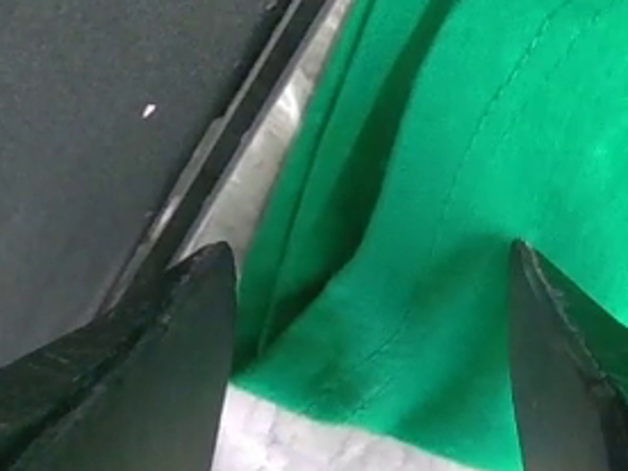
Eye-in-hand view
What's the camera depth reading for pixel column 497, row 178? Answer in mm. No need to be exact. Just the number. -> 143
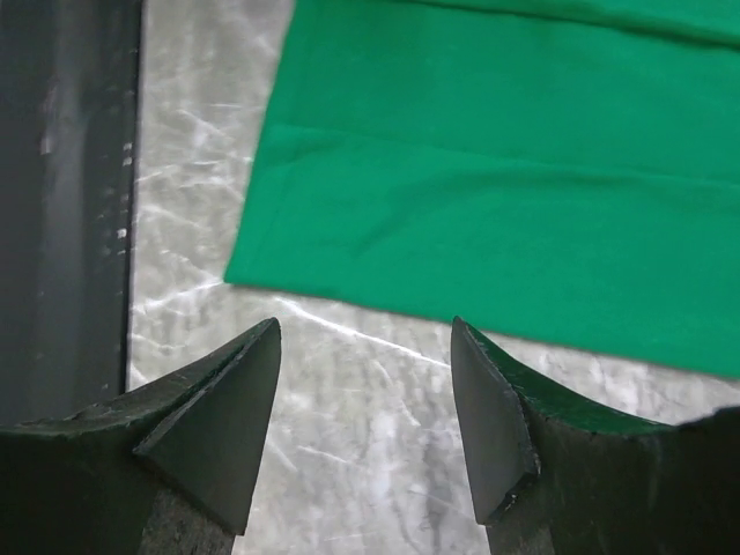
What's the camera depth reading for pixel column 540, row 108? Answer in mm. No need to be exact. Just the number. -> 274
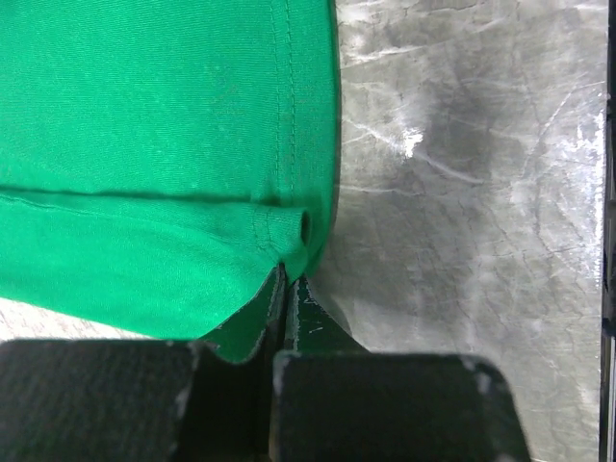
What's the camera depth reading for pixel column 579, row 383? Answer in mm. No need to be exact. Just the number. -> 118
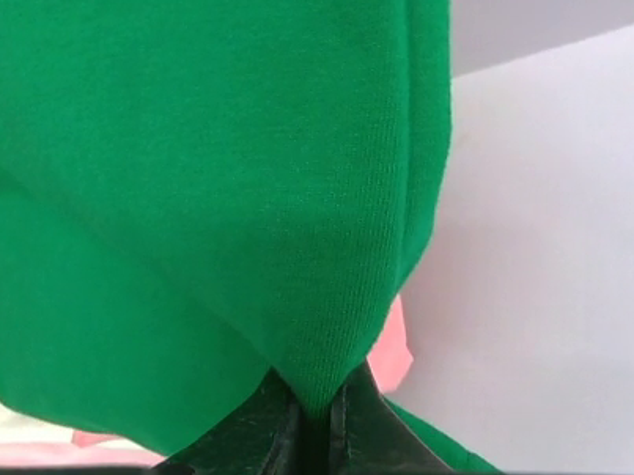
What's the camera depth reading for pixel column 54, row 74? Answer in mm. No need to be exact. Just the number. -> 167
